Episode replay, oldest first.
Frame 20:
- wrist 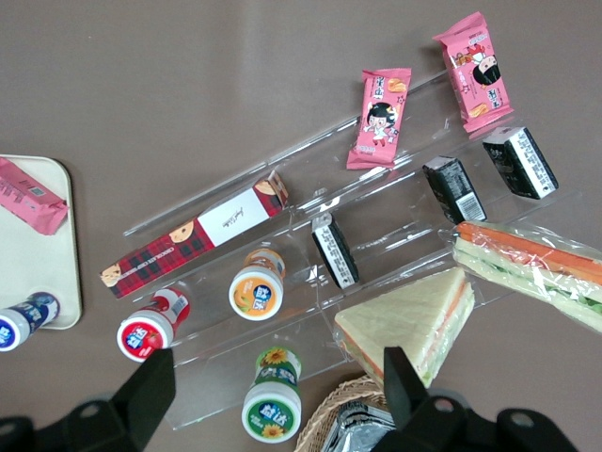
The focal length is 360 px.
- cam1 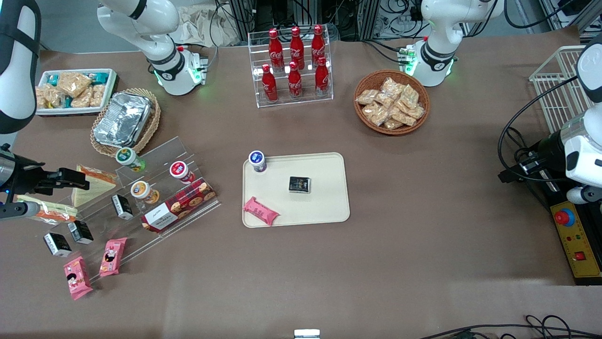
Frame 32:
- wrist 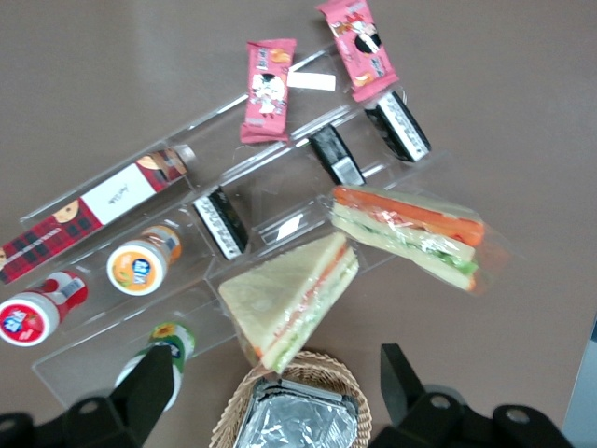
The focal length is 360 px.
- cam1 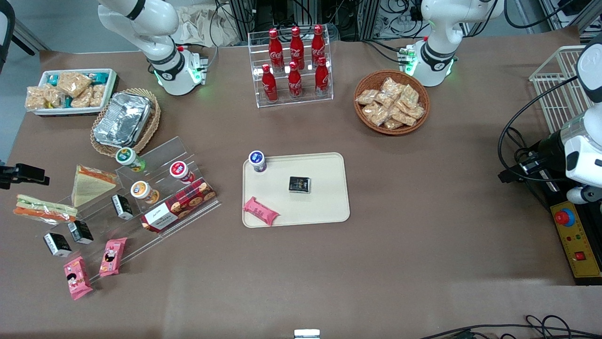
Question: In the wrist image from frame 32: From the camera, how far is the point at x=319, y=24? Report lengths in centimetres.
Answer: 46.5 centimetres

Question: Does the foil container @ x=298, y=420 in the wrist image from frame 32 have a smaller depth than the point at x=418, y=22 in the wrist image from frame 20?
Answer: no

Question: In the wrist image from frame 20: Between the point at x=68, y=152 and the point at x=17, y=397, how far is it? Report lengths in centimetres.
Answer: 43.1 centimetres

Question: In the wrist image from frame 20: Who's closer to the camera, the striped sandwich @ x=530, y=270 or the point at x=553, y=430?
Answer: the point at x=553, y=430

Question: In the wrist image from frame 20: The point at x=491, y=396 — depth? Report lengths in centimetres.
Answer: 57.6 centimetres

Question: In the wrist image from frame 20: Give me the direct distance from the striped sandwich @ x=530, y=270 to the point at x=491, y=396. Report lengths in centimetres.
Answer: 36.7 centimetres

